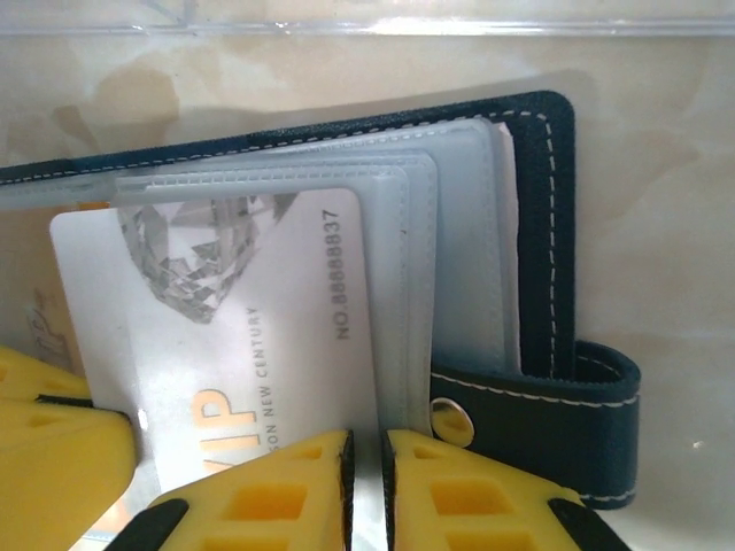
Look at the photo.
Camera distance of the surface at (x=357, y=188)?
77 millimeters

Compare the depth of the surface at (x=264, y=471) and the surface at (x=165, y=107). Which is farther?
The surface at (x=165, y=107)

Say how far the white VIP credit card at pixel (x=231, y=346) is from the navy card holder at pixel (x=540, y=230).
59 millimeters

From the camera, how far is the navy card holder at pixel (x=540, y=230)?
72 millimeters

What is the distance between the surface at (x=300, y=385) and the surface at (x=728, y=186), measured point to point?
78 millimeters

